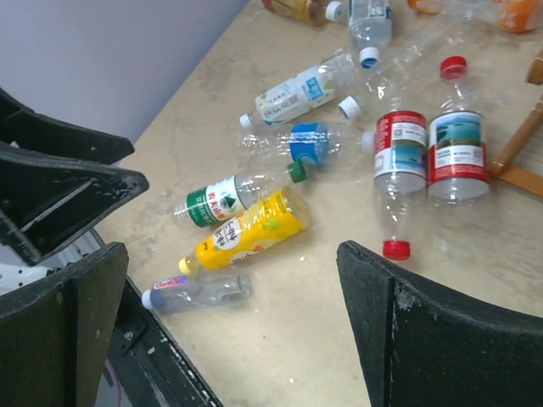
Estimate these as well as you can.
**Question:** sideways offset the bottle at x=216, y=203 vs gripper
No need to be exact.
**Answer:** About 1 in left, I think.

**Question:** how far till the fingertips are even with the bottle at x=216, y=203
No need to be exact.
**Answer:** 11 in forward.

